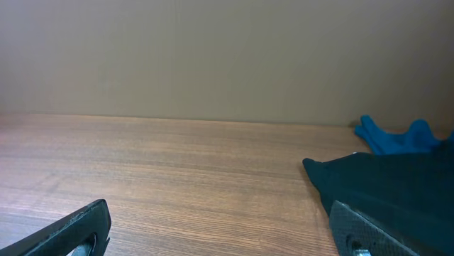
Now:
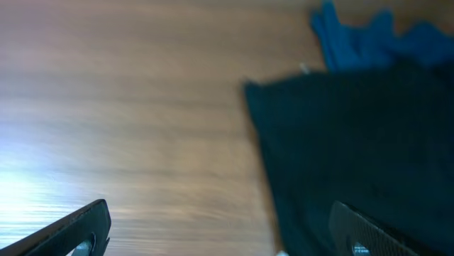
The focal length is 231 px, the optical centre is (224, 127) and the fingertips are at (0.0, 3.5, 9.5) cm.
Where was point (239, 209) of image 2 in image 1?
[308, 248]
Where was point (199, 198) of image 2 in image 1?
[272, 236]
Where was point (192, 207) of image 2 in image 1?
[265, 241]
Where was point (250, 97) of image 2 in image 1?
[309, 168]
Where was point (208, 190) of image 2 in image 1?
[280, 231]
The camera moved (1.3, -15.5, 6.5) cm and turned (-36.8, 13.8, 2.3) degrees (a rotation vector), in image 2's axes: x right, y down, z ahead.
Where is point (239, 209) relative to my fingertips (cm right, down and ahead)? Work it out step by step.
Same point in image 1: (308, 248)
Lens distortion: small
Without the rotation = (308, 248) rotated by (36.8, -13.8, -2.3) degrees = (244, 85)
Parallax in y = 85 - 209 = -124 px
Pixels from centre = 85 - 127 = -42 px
Depth = (focal length * move down - pixels from centre * move ahead) / parallax = (231 * (-15.5) - (-42) * 6.5) / (-124) = (-3580.5 - (-273)) / (-124) = -3307.5 / (-124) = 26.7 cm
Right of the camera = (x - centre x) * depth / focal length = (239 - 224) * 26.7 / 231 = 1.7 cm
Down from the camera = (y - centre y) * depth / focal length = (209 - 127) * 26.7 / 231 = 9.5 cm
Offset = (right, down, depth) - fingertips = (1.7, 9.5, 26.7) - (0.0, 3.5, 9.5) = (1.7, 6.0, 17.2) cm
Between the fingers? no
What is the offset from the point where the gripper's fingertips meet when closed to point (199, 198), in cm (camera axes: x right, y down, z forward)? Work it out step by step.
Same point in image 1: (272, 236)
Lens distortion: small
Without the rotation = (272, 236) rotated by (36.8, -13.8, -2.3) degrees = (213, 78)
Parallax in y = 78 - 198 = -120 px
Pixels from centre = 78 - 127 = -49 px
Depth = (focal length * move down - pixels from centre * move ahead) / parallax = (231 * (-15.5) - (-49) * 6.5) / (-120) = (-3580.5 - (-318.5)) / (-120) = -3262 / (-120) = 27.2 cm
Right of the camera = (x - centre x) * depth / focal length = (199 - 224) * 27.2 / 231 = -2.9 cm
Down from the camera = (y - centre y) * depth / focal length = (198 - 127) * 27.2 / 231 = 8.4 cm
Offset = (right, down, depth) - fingertips = (-2.9, 8.4, 27.2) - (0.0, 3.5, 9.5) = (-2.9, 4.9, 17.7) cm
Between the fingers? no
